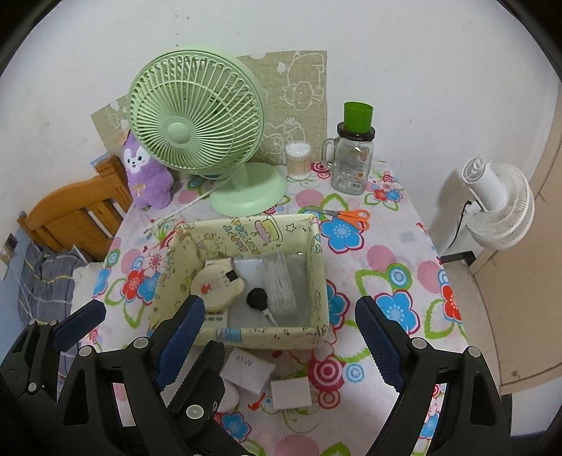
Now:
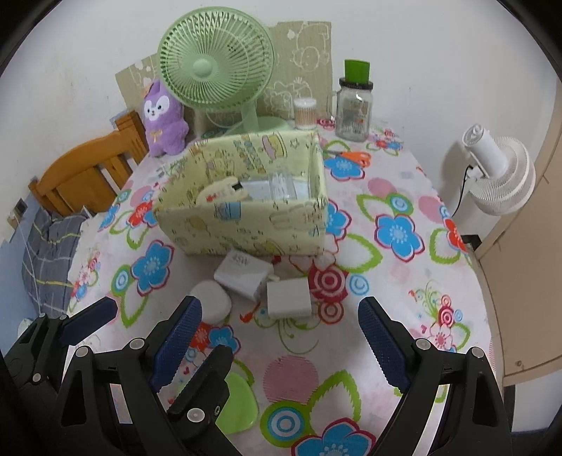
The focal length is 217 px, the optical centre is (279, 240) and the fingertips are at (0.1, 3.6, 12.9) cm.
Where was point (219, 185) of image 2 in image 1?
[212, 271]
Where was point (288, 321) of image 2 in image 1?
[291, 410]
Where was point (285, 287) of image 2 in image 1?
[287, 387]
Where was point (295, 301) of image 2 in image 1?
[297, 400]
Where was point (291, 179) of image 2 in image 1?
[287, 267]
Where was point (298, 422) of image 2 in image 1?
out of view
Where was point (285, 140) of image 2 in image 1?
[280, 225]
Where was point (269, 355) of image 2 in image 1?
[276, 435]
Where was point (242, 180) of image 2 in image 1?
[235, 259]
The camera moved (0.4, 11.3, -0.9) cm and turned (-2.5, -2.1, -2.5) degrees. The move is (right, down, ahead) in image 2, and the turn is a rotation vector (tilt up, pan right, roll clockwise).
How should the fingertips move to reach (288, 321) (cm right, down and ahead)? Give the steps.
Same point in image 1: (291, 410)
Lens distortion: too large to triangulate
Depth by eye ≈ 22.8 cm
Right of the camera ≈ 1.0 cm
Down from the camera ≈ 9.0 cm
From the fingertips = (right, down, depth) - fingertips = (1.0, 9.0, 22.8) - (0.1, 3.6, 12.9) = (0.9, 5.4, 9.9) cm
Would the fingertips close on that exact spot? no
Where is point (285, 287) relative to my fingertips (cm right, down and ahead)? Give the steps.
Same point in image 1: (287, 387)
Lens distortion: too large to triangulate
Depth by eye ≈ 22.7 cm
Right of the camera = (x - centre x) × depth / focal length = (285 - 279) × 22.7 / 217 = 0.6 cm
Down from the camera = (y - centre y) × depth / focal length = (287 - 240) × 22.7 / 217 = 4.9 cm
From the fingertips = (right, down, depth) - fingertips = (0.6, 4.9, 22.7) - (0.1, 3.6, 12.9) = (0.5, 1.3, 9.8) cm
Would the fingertips close on that exact spot? no
